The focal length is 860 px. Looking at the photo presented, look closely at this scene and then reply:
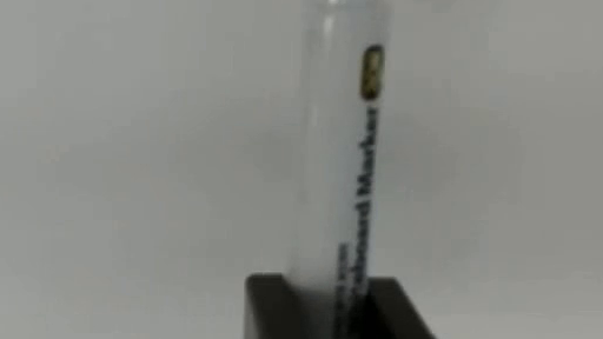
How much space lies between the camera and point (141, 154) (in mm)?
333

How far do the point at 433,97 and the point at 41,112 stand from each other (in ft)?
0.476

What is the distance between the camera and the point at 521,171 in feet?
1.065

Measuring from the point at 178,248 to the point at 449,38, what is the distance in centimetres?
14.2

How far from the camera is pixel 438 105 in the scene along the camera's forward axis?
0.310m

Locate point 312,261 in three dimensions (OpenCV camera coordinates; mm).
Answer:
(2, 17, 156)

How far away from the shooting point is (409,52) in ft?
0.978

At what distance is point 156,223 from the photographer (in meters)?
0.355

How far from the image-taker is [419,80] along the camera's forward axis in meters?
0.305

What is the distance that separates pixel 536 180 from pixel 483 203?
0.020m

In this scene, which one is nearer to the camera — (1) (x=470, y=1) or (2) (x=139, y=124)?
(1) (x=470, y=1)

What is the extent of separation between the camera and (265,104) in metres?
0.315

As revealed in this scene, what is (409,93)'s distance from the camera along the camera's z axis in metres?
0.308

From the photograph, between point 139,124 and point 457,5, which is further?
point 139,124

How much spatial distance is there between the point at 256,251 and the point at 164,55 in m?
0.096

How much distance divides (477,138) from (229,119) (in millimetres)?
88

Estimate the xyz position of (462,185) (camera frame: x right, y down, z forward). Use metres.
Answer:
(0.058, 0.006, 0.331)

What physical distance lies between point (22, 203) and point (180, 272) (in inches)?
2.93

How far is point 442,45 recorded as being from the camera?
0.296 metres

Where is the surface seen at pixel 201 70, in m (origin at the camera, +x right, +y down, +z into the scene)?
(-0.036, -0.035, 0.308)
